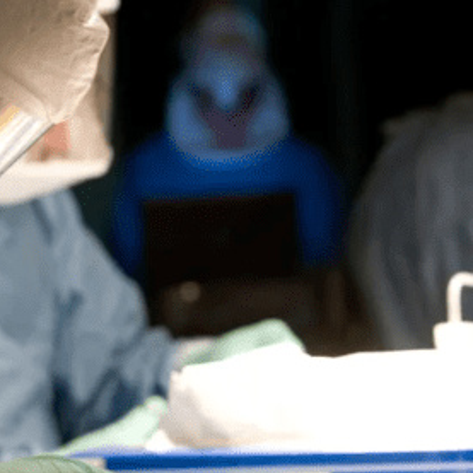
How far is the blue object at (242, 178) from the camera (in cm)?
380.3
